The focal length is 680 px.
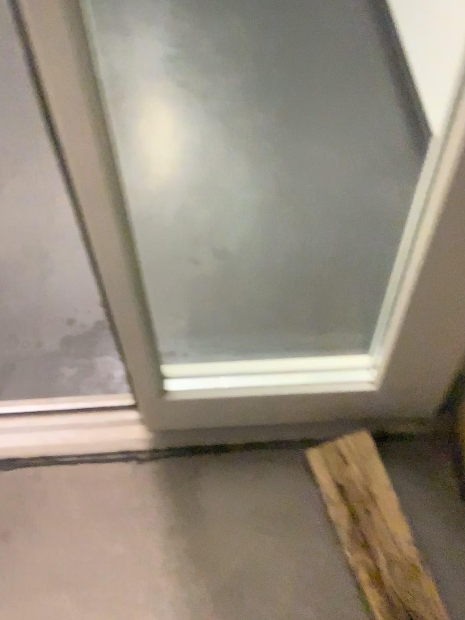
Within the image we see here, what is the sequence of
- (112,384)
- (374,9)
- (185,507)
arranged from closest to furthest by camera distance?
(185,507)
(112,384)
(374,9)

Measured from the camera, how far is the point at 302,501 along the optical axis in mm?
1191

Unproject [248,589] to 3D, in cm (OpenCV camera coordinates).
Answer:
(3, 45, 111)

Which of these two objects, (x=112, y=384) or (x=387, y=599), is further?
(x=112, y=384)

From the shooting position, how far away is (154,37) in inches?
75.1

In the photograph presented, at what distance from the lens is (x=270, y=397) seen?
1149mm

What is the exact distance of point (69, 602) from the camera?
112 cm

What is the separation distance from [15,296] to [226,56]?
0.92 m

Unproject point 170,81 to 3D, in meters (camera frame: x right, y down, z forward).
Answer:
(-0.17, -0.63, 1.84)

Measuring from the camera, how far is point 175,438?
1.25 meters

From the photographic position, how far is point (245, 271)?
1.48 m

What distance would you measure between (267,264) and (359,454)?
1.61 ft

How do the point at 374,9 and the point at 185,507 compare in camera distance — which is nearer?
the point at 185,507

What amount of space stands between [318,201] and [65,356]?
67 centimetres

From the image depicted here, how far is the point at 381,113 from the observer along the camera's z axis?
176cm

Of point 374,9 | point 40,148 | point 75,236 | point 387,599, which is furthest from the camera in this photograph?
point 374,9

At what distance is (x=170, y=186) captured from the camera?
1645 millimetres

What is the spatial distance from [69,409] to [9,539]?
242 millimetres

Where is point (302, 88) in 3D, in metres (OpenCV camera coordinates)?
(0.19, -0.61, 1.82)

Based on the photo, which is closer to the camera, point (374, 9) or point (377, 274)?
point (377, 274)

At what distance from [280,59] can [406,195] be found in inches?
23.6

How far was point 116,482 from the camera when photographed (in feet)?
4.00

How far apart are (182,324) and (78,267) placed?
0.31 meters
